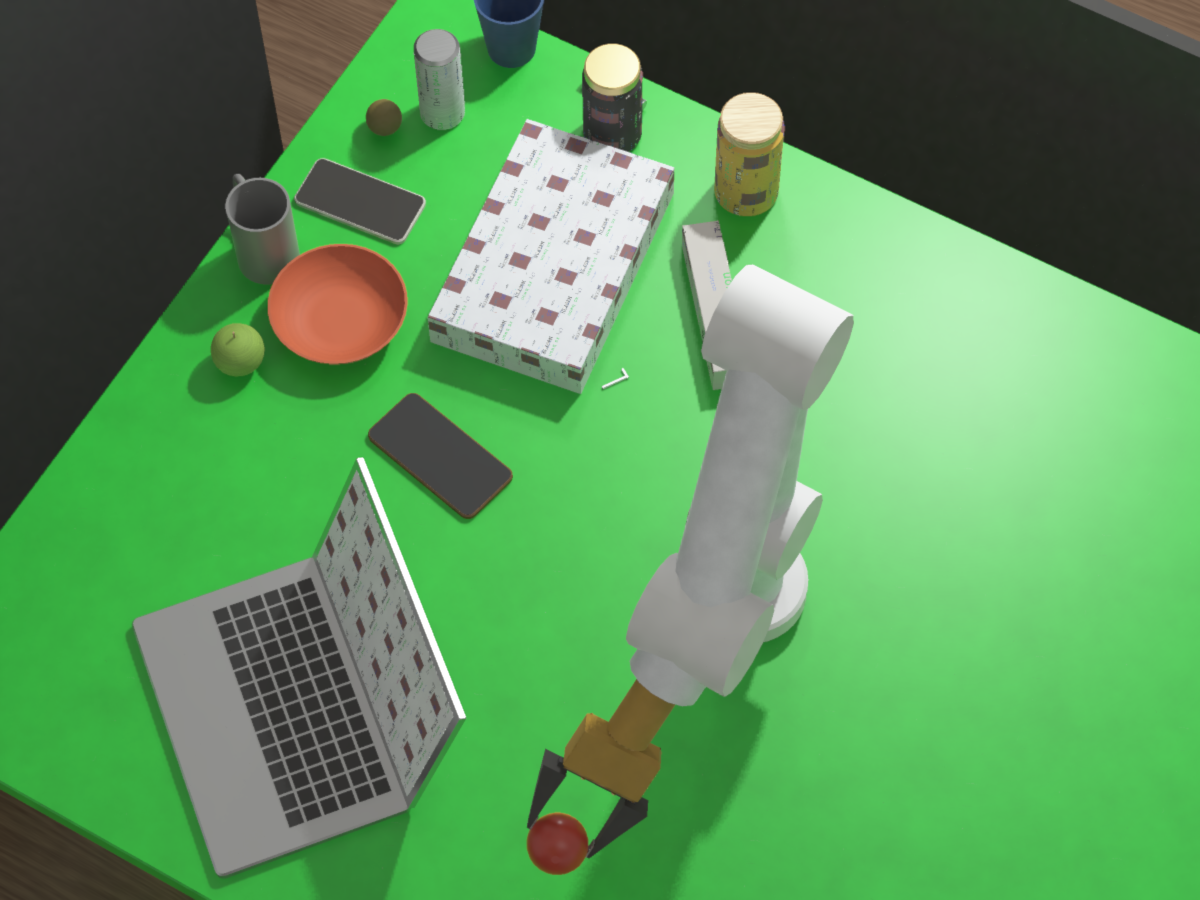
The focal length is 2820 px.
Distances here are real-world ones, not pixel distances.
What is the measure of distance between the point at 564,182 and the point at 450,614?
1.753 feet

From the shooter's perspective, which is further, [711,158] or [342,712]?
[711,158]

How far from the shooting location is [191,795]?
291.7cm

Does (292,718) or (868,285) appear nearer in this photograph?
(292,718)

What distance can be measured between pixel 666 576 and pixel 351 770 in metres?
0.48

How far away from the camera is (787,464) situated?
8.949 feet

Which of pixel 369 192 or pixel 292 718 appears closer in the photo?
pixel 292 718

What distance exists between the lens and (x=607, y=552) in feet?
10.04

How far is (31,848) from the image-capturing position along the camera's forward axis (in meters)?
3.60

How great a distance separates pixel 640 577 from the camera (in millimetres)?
3045

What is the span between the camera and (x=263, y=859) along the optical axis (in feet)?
9.46

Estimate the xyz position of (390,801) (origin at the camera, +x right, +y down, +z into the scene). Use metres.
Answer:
(-0.217, 0.363, 2.912)

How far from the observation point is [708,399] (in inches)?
123.97

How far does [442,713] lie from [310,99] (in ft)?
5.18

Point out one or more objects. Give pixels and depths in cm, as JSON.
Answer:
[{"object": "bowl", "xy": [337, 304], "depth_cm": 320.6}, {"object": "jar", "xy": [612, 97], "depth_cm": 320.0}]

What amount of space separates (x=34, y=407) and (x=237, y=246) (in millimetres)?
617

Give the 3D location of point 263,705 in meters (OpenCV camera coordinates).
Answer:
(-0.354, 0.269, 2.964)

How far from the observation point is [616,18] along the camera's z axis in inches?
146.32
